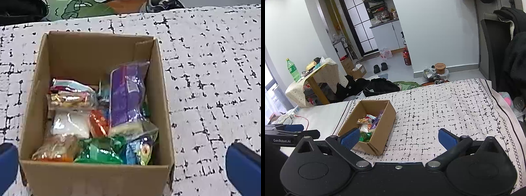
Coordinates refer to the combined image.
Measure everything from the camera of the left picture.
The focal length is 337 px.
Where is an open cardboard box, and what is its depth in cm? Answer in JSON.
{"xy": [98, 51], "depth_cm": 47.5}
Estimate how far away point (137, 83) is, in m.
0.445
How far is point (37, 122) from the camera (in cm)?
40.6
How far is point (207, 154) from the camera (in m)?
0.436
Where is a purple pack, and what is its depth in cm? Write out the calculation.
Position in the image: (127, 97)
Edge pixels: (109, 94), (144, 95)
Span in pixels = √((144 - 109)² + (95 - 94)²) = 35 px
Real span ≈ 4.7 cm
Depth = focal length · real span / span in pixels = 337 · 4.7 / 35 = 45.3 cm
